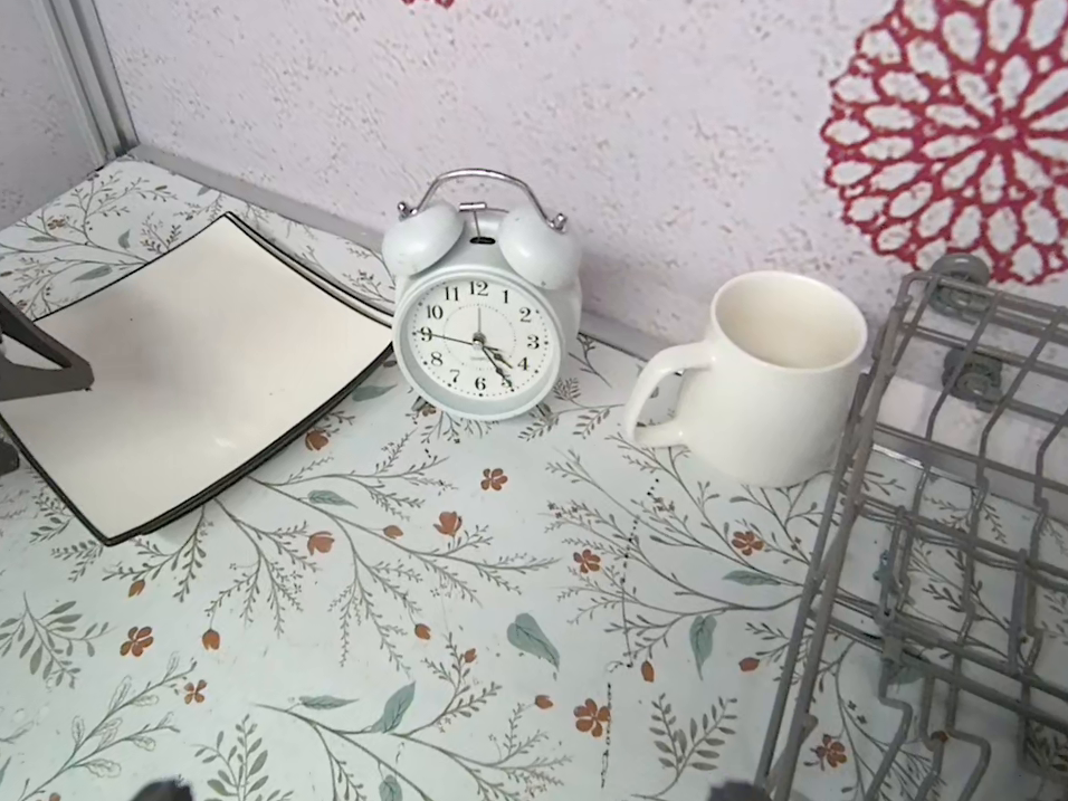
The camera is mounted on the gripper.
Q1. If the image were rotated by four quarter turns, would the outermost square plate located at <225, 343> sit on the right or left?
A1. left

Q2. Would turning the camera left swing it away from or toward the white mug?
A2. away from

